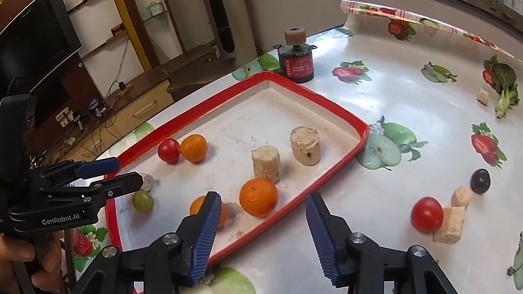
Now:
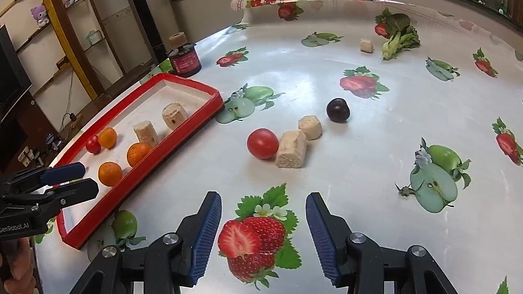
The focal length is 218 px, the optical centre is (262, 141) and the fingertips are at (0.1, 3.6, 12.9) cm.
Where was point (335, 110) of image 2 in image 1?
[479, 182]
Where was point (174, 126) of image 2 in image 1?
[309, 162]
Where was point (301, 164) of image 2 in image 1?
[455, 242]
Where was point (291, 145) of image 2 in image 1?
[459, 225]
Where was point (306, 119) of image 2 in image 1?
[462, 191]
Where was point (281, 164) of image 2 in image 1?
[439, 239]
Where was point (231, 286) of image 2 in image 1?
out of view
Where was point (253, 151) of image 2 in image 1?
[415, 221]
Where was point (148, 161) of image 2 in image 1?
[282, 215]
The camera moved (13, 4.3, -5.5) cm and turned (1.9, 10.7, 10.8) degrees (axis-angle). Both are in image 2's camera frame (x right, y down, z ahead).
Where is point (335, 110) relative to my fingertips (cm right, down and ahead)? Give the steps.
Match in image 1: (479, 182)
Lens distortion: too large to triangulate
Depth: about 23.4 cm
Right of the camera: about 8.3 cm
Down from the camera: about -3.5 cm
From the fingertips = (right, down, depth) - fingertips = (8.3, -3.5, 23.4) - (0.1, 3.6, 12.9) = (8.2, -7.1, 10.5) cm
Between the fingers? no
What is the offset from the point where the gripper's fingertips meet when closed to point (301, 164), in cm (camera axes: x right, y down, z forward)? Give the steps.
Match in image 1: (455, 242)
Lens distortion: too large to triangulate
Depth: about 20.7 cm
Right of the camera = (x - centre x) * depth / focal length = (301 - 262) * 20.7 / 218 = 3.7 cm
Down from the camera = (y - centre y) * depth / focal length = (164 - 141) * 20.7 / 218 = 2.2 cm
From the fingertips = (right, down, depth) - fingertips = (3.7, 2.2, 20.7) - (0.1, 3.6, 12.9) = (3.6, -1.4, 7.8) cm
Between the fingers? no
